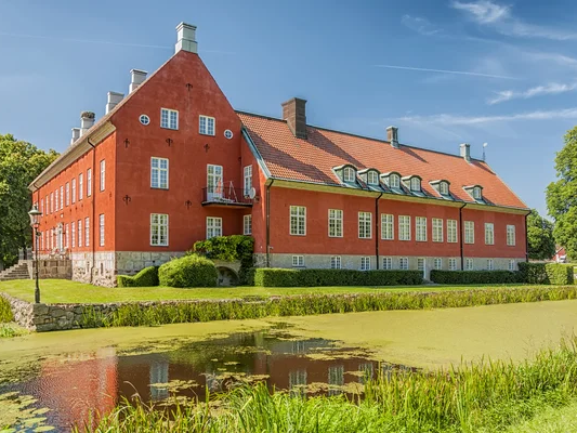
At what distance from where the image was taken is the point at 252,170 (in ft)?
79.1

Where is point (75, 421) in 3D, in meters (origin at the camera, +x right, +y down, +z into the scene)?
(-2.46, 2.36, 5.91)

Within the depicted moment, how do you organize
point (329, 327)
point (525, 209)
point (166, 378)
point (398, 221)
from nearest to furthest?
point (166, 378), point (329, 327), point (398, 221), point (525, 209)

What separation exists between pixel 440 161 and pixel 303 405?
31831mm

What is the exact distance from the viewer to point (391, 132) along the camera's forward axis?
33158mm

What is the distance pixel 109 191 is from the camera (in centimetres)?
2213

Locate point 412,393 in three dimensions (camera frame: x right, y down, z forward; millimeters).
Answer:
(1378, 1960, 5721)

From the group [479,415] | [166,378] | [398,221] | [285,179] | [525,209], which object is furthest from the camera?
[525,209]

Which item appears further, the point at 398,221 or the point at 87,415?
the point at 398,221

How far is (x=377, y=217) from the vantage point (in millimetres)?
27296

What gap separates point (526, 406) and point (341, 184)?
19.7 meters

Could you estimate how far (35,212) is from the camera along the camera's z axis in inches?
591

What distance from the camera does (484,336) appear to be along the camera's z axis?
12.0 meters

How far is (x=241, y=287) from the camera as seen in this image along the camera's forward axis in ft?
67.8

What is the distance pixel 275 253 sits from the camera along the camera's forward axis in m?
23.0

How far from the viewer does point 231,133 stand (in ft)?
81.7

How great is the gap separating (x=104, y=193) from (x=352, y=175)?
12.1 meters

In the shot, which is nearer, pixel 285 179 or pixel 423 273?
pixel 285 179

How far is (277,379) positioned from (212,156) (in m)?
17.6

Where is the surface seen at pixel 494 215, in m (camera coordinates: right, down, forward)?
(13.37, -0.04, 33.63)

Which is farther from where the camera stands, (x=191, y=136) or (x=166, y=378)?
(x=191, y=136)

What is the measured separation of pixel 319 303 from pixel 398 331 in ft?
14.8

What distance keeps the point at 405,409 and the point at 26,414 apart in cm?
456
